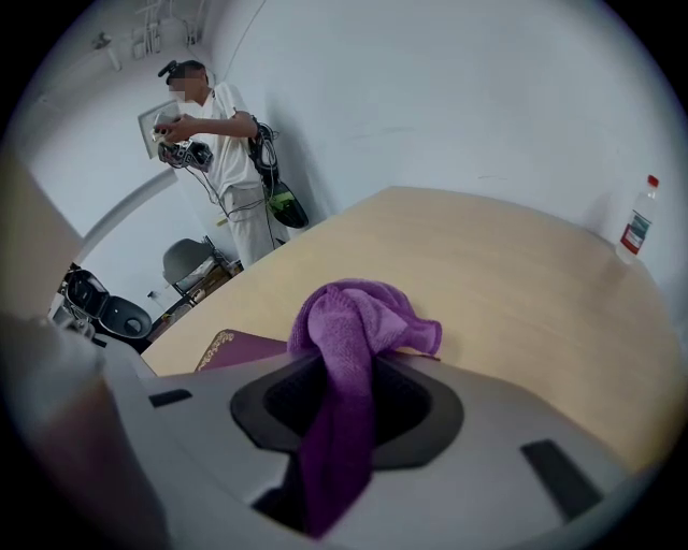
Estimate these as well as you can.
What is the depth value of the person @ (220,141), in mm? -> 533mm.
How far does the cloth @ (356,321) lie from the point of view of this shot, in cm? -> 9.7cm.
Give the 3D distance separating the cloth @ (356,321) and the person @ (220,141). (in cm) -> 99.5cm.
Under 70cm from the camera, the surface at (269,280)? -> Yep.
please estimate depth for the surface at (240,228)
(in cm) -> 72.2cm.
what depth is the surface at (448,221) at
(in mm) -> 332mm.
